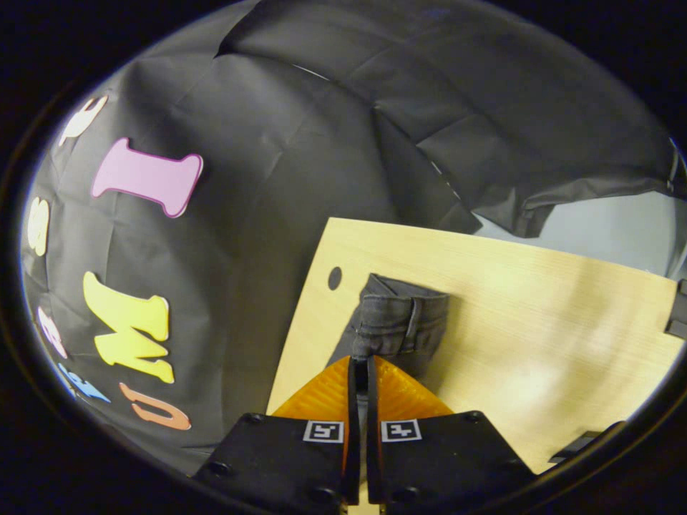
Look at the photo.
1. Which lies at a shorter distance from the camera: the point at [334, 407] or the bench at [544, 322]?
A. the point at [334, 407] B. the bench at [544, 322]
A
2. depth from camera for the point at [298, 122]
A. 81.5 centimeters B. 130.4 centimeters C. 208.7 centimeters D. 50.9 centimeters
D
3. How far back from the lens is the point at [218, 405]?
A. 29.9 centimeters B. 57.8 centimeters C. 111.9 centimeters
B
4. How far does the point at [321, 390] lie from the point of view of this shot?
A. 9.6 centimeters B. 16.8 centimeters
A
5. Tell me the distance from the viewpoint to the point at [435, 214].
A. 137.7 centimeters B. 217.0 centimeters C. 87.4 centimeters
C
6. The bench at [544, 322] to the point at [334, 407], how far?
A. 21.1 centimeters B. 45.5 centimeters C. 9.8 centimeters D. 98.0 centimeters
A
